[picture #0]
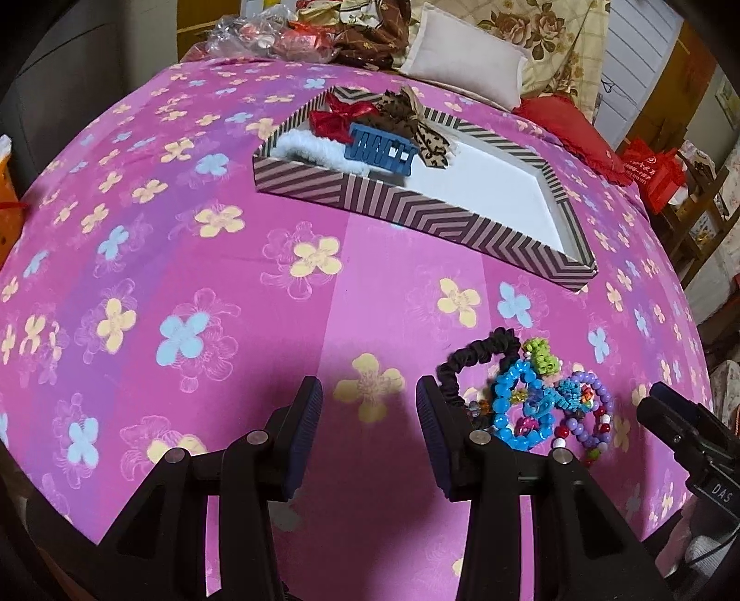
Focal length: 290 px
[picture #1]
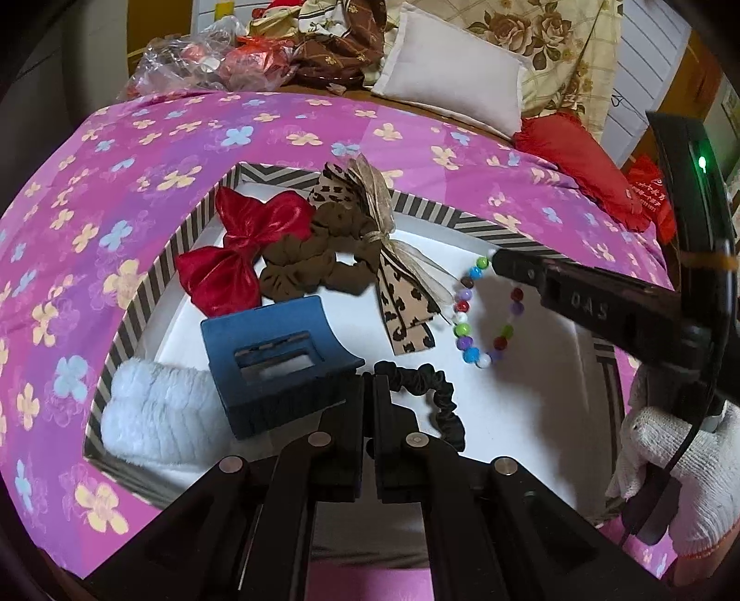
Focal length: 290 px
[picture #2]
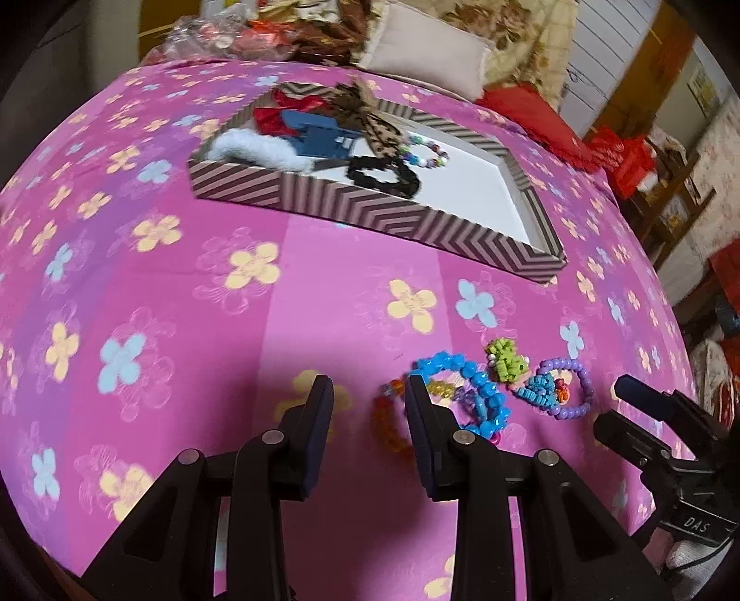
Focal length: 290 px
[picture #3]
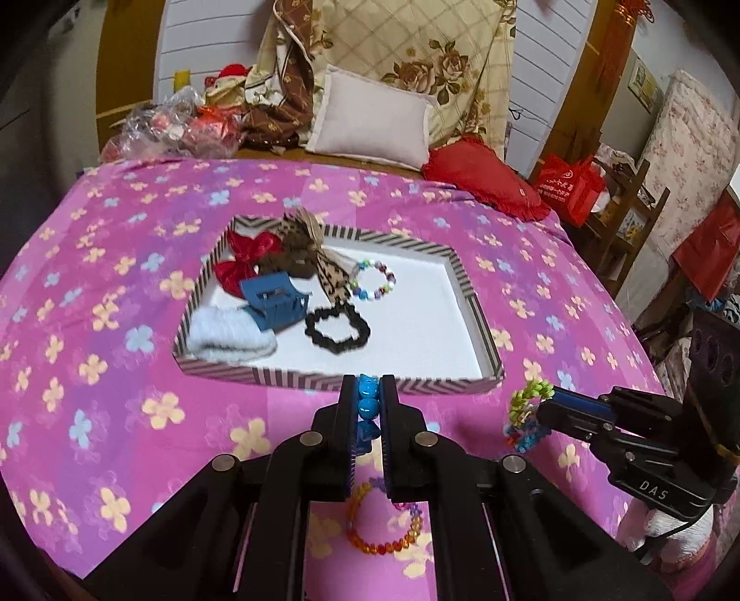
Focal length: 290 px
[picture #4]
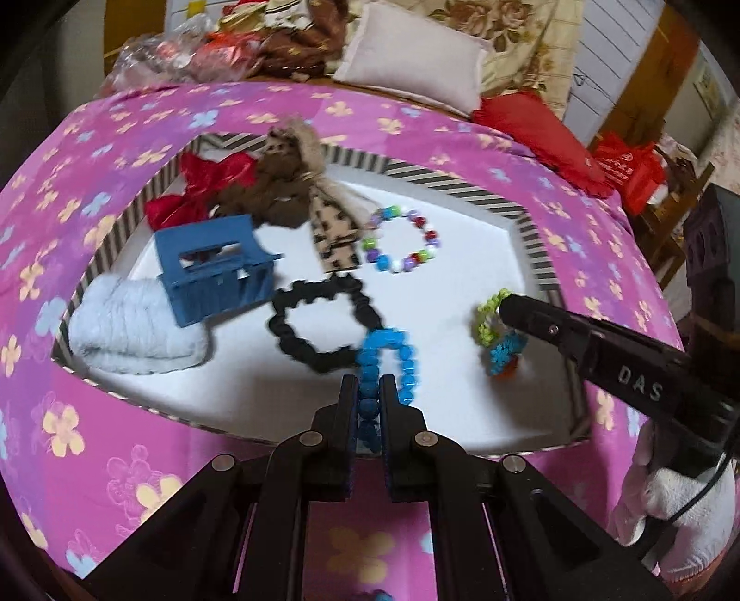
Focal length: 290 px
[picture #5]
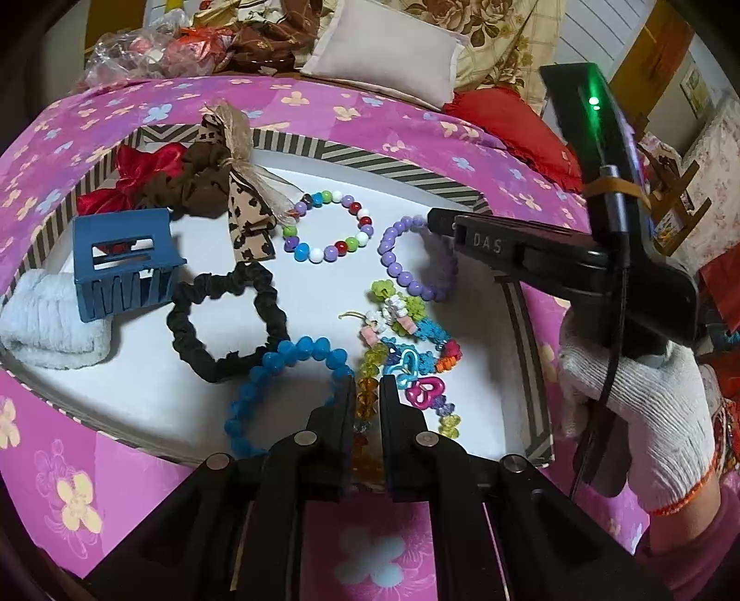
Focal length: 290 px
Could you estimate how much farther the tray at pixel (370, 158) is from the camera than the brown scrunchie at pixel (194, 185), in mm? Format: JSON {"estimate_mm": 56}
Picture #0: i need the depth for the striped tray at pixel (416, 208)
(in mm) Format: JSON {"estimate_mm": 206}
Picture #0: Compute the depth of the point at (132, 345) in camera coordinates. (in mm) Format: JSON {"estimate_mm": 137}
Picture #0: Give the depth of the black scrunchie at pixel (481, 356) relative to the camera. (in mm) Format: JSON {"estimate_mm": 174}
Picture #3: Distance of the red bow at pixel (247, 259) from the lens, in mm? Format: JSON {"estimate_mm": 319}
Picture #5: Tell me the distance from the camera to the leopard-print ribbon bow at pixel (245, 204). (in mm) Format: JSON {"estimate_mm": 151}
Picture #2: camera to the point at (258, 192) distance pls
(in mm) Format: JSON {"estimate_mm": 183}
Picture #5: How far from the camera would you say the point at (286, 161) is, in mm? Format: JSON {"estimate_mm": 207}
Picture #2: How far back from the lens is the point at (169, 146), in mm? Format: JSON {"estimate_mm": 215}
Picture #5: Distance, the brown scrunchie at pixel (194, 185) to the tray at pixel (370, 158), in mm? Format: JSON {"estimate_mm": 139}
